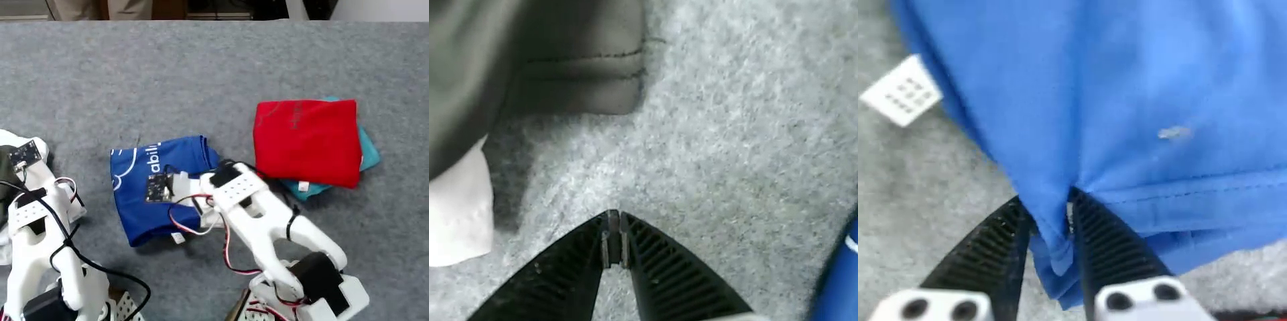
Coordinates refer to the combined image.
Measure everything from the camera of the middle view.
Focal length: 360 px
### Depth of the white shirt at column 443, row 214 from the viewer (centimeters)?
Close to 9.9 centimeters.

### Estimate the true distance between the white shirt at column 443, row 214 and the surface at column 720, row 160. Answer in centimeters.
roughly 8.7 centimeters

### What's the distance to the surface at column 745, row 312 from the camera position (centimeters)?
Estimated at 8.1 centimeters.

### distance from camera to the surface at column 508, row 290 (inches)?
Around 3.5 inches.

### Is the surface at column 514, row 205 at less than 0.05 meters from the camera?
no

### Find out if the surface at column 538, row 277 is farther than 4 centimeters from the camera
yes

